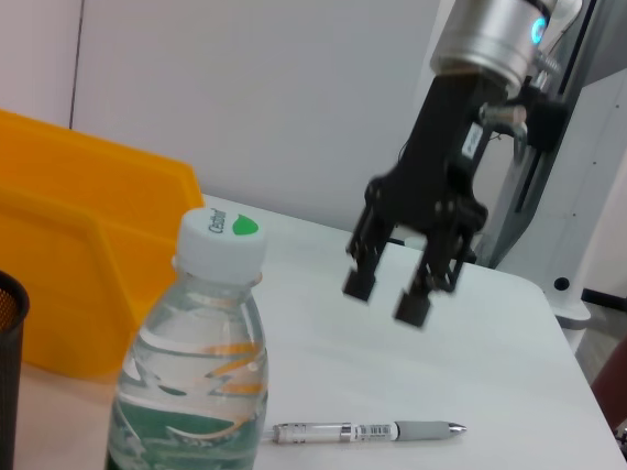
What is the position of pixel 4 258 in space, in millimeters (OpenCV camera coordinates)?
(-183, 14, 396)

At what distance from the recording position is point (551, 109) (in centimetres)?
193.4

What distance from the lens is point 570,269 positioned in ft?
6.75

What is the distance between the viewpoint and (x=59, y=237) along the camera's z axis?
383 mm

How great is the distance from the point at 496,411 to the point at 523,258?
1647mm

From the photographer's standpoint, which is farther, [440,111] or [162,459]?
[440,111]

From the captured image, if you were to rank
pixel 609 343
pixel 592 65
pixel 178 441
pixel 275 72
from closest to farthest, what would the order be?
pixel 178 441
pixel 275 72
pixel 592 65
pixel 609 343

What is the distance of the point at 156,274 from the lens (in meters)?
0.52

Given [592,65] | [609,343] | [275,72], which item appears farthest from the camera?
[609,343]

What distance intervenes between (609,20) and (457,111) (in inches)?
66.75

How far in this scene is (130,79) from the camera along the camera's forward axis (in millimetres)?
818

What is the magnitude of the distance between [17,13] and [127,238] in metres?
0.30

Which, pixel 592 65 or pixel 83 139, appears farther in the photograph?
pixel 592 65

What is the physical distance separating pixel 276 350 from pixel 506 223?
5.691 feet

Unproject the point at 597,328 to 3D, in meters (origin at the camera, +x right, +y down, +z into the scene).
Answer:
(1.139, 0.376, 2.753)

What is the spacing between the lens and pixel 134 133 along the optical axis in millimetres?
841

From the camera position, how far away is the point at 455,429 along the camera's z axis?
465 mm

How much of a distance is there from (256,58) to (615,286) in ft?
8.44

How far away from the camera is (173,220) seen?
0.51 meters

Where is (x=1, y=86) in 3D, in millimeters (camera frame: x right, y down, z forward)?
(-310, -148, 665)

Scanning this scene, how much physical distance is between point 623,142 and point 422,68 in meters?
1.34

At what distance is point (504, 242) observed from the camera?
212.2cm

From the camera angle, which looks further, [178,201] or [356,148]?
[356,148]
